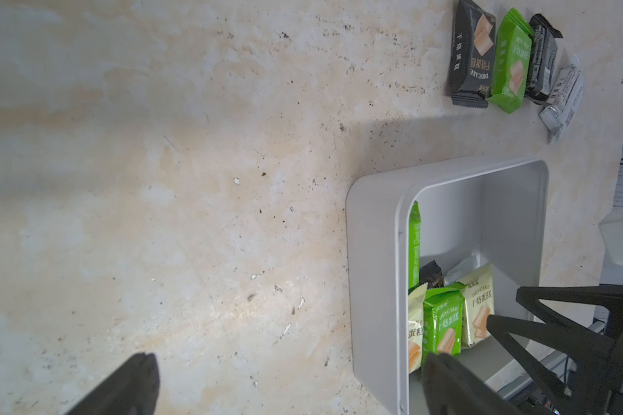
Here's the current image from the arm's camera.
> How far are the fingers' ends from the dark packet at (470, 61) (cm)?
approx 27.8 cm
> How far is the pale yellow packet at (419, 293) from where the picture was taken (cm)?
It's 23.8 cm away.
> Quick one: gripper-relative move to the green packet at (516, 35), all three components (cm)?
The fingertips need to go 23.4 cm right, 8.8 cm up and 25.1 cm forward.
> Left of the end effector or right of it, where's the pale yellow packet at (419, 293)?
Looks like right.
